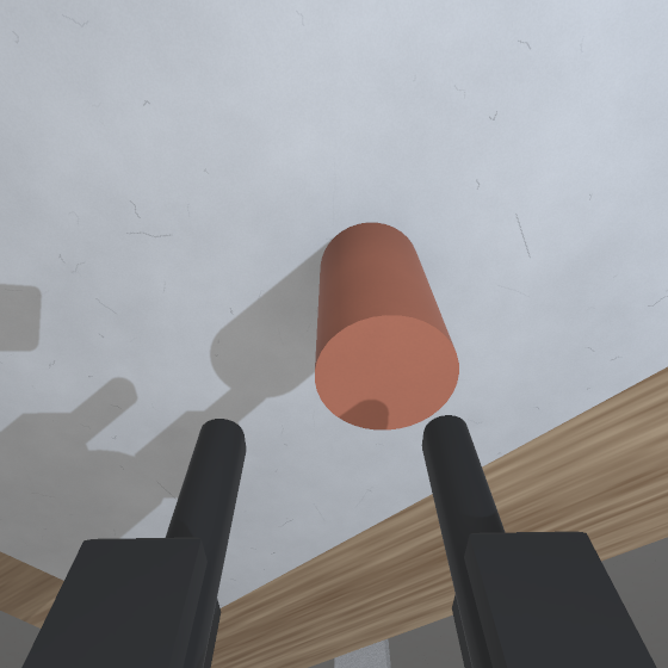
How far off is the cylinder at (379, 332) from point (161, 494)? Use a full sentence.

The actual distance between point (161, 494) and the cylinder at (379, 332) is close to 0.225 m.

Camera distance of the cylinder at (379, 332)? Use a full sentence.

The z-distance from the camera to the cylinder at (379, 332) is 0.135 m.

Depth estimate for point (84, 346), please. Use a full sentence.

In this image, the depth of point (84, 346) is roughly 0.233 m.

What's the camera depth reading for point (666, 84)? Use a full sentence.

The range from the camera to point (666, 84) is 0.171 m.

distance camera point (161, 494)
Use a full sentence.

The estimated depth of point (161, 494) from the camera is 0.294 m.

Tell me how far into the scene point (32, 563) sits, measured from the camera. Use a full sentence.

The picture puts point (32, 563) at a depth of 0.334 m.

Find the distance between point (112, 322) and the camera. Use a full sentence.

The z-distance from the camera to point (112, 322) is 0.226 m.

